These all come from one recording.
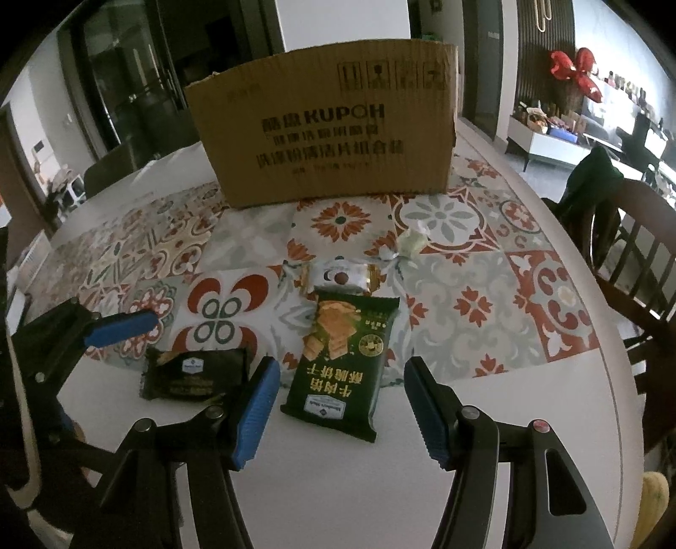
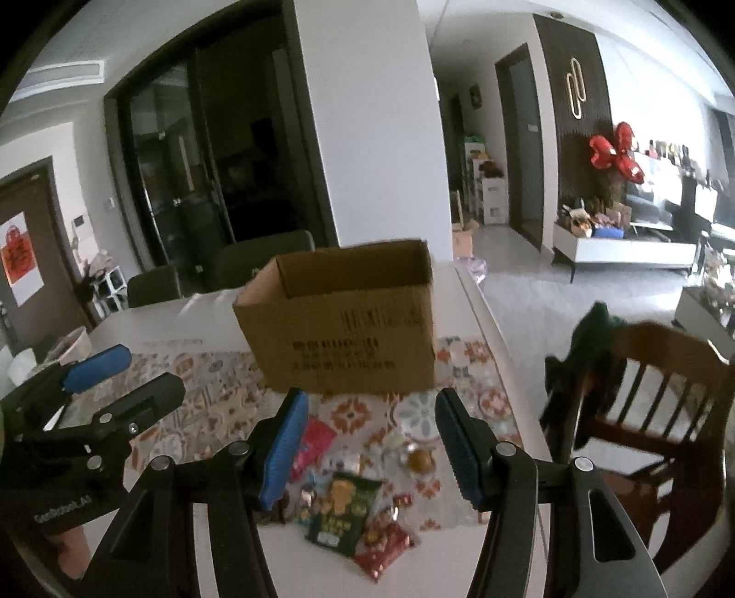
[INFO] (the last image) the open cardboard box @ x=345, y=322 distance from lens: 11.6 inches.
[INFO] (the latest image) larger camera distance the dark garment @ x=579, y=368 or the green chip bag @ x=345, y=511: The dark garment.
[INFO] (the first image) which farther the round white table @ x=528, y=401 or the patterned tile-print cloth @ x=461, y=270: The patterned tile-print cloth.
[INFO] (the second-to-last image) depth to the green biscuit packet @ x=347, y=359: 5.4 inches.
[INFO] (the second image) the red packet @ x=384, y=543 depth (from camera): 7.3 inches.
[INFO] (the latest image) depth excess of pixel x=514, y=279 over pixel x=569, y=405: 66.1 inches.
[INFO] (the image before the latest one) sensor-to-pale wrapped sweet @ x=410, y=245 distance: 7.3 inches.
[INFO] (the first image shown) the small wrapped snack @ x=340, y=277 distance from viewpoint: 6.9 inches.
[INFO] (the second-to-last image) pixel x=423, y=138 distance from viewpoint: 7.3 inches.
